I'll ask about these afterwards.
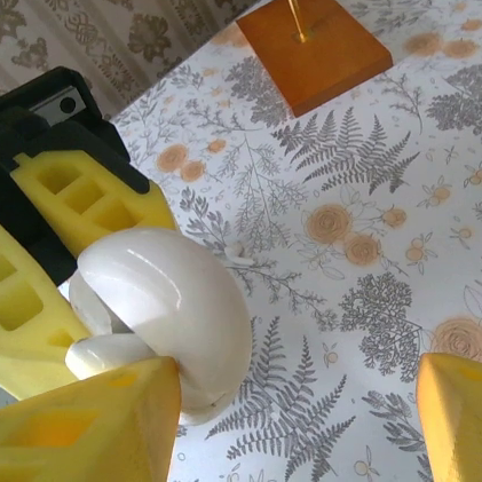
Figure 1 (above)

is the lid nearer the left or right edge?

left

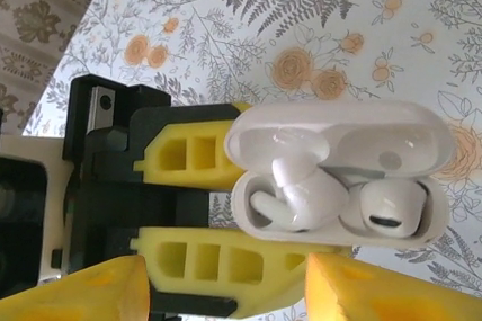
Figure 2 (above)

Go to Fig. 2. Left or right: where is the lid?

right

